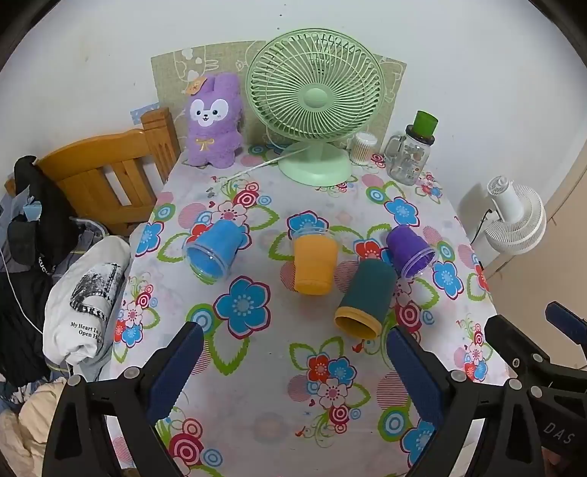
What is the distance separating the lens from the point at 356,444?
211 mm

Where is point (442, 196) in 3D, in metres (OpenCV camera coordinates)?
(0.399, -0.121, 0.532)

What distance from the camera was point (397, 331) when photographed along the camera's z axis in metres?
0.099

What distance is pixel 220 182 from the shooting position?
48.9 cm

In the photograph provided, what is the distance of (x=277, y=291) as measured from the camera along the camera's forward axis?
34.7 centimetres

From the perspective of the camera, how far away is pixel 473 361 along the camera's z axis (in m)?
0.275

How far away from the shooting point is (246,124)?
54.7cm

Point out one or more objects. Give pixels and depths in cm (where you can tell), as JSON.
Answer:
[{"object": "green cap", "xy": [425, 124], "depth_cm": 41.4}, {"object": "white fan", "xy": [514, 217]}, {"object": "green desk fan", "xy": [315, 106], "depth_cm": 31.8}, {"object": "blue cup", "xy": [212, 251], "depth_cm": 30.2}, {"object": "purple cup", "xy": [412, 249], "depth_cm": 33.7}, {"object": "orange cup", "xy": [315, 264], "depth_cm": 31.6}]

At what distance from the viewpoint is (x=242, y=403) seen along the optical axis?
244 millimetres

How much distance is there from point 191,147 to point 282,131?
23.7 cm

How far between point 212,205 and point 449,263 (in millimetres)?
499

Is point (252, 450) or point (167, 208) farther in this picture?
point (167, 208)

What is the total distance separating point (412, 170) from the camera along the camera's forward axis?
0.493 meters

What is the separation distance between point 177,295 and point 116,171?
20.74 inches

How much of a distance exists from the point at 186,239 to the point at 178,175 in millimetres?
211

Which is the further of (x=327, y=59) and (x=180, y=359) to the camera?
(x=327, y=59)

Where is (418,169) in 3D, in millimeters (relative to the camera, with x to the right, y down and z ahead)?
(299, -171, 489)
